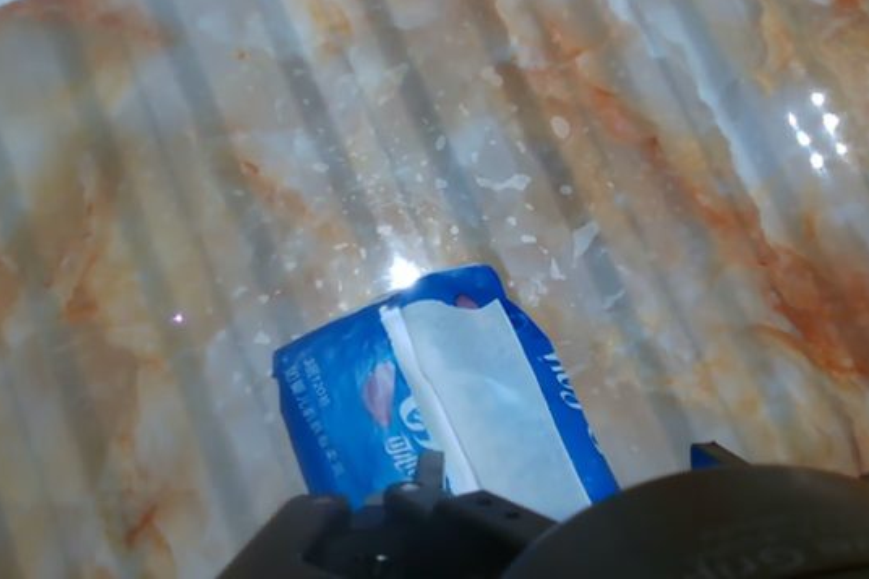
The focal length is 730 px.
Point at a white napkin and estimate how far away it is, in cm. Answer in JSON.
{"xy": [467, 370], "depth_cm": 25.6}
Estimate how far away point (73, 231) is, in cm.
31.5
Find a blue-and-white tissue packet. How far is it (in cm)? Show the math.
Pixel: (430, 373)
Edge pixels: (307, 484), (560, 366)
Apparent size = √((560 − 307)² + (484 − 366)²) = 279 px
Real size ≈ 10.6 cm
Depth = focal length × real size ÷ apparent size = 730 × 10.6 ÷ 279 = 27.7 cm
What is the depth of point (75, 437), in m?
0.299
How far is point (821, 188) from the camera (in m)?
0.339
